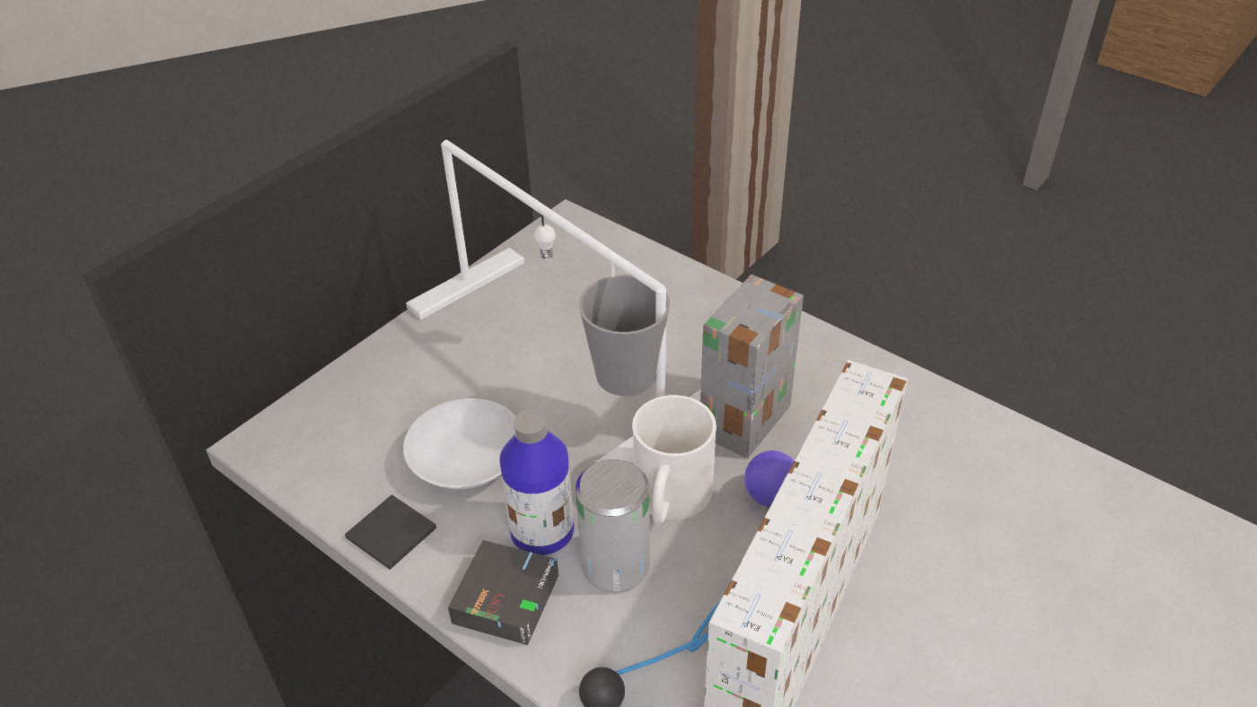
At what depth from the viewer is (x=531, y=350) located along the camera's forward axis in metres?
1.293

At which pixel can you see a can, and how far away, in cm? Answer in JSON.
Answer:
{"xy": [613, 524], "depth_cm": 97.0}

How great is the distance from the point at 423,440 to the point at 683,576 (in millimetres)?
319

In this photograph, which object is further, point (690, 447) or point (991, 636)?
point (690, 447)

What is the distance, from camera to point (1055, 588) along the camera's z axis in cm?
103.9

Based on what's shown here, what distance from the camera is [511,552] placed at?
3.431ft

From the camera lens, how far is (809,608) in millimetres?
841

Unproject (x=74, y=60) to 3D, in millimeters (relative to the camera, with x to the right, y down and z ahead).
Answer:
(-1832, -970, 3644)

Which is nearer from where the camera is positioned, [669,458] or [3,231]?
[669,458]

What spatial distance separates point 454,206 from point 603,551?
493 mm

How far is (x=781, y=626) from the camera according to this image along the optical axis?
0.788m

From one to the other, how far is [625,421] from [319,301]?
1.370ft

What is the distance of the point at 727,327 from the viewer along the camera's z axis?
3.524ft

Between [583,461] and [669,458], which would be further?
[583,461]

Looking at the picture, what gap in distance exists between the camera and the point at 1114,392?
2.514 meters

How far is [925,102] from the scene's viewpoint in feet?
11.332

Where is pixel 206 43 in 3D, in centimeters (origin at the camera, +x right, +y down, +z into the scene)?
(-144.5, -106.1, 376.5)

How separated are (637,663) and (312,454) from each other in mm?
430

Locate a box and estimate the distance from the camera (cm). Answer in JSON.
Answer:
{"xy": [750, 362], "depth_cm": 107.2}
